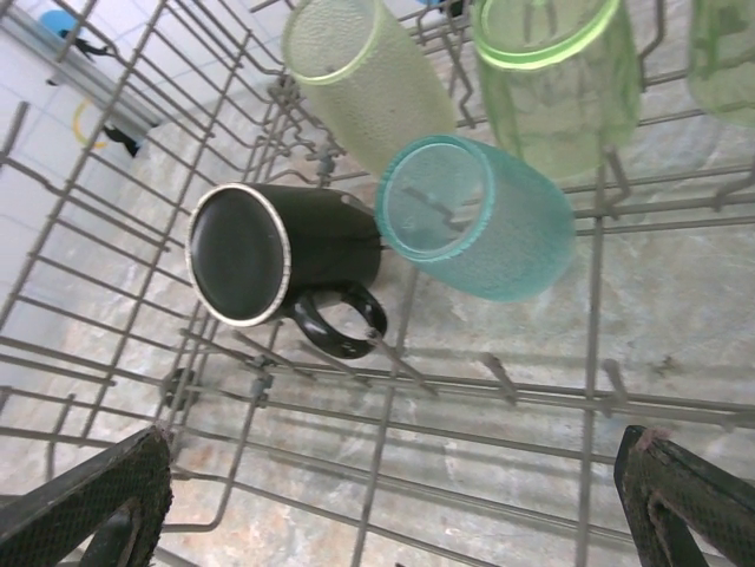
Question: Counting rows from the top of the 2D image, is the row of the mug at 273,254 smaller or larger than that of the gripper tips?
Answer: The row number is smaller for the mug at 273,254.

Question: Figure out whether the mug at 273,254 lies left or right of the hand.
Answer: Left.

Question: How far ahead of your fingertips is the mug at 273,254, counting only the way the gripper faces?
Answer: Close to 15.5 centimeters.

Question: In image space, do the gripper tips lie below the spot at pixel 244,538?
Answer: No.

